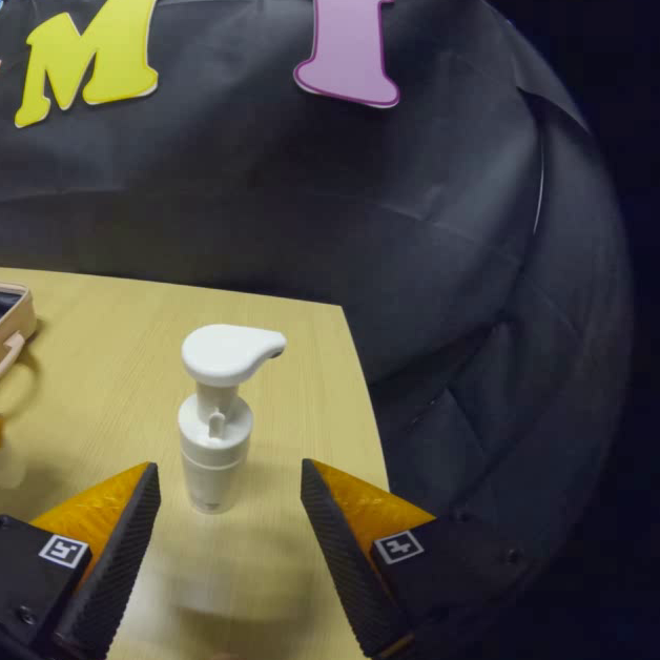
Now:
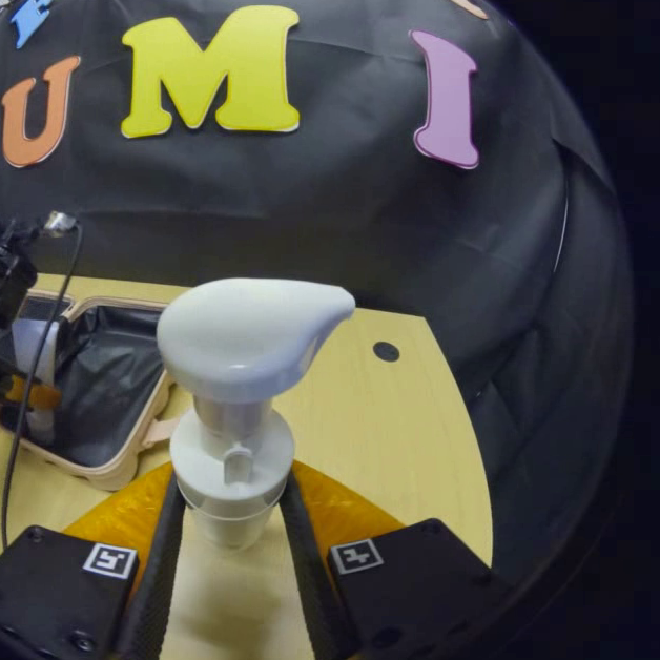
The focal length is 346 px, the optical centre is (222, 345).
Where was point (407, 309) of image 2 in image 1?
[315, 295]
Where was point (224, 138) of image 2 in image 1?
[92, 113]
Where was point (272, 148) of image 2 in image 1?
[134, 115]
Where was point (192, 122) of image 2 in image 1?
[64, 103]
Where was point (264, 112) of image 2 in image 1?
[124, 80]
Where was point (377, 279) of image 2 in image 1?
[272, 258]
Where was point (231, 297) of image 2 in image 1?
moved
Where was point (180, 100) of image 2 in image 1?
[57, 84]
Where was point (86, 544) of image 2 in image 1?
on the gripper
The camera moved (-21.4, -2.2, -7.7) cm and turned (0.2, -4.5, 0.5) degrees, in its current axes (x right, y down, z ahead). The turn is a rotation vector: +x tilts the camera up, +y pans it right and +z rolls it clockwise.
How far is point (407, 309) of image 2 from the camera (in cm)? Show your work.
Same point in image 1: (315, 295)
Lens distortion: too large to triangulate
Depth by eye: about 71.5 cm
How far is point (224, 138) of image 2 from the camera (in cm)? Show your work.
Same point in image 1: (92, 113)
Lens distortion: too large to triangulate
Depth by eye: about 56.2 cm
